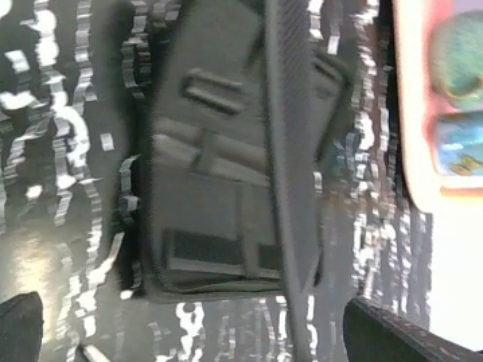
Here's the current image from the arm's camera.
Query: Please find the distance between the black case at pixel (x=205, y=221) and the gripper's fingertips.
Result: 227 millimeters
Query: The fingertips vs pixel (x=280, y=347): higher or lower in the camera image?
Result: higher
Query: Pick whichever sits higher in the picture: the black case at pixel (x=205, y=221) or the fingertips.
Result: the black case at pixel (x=205, y=221)
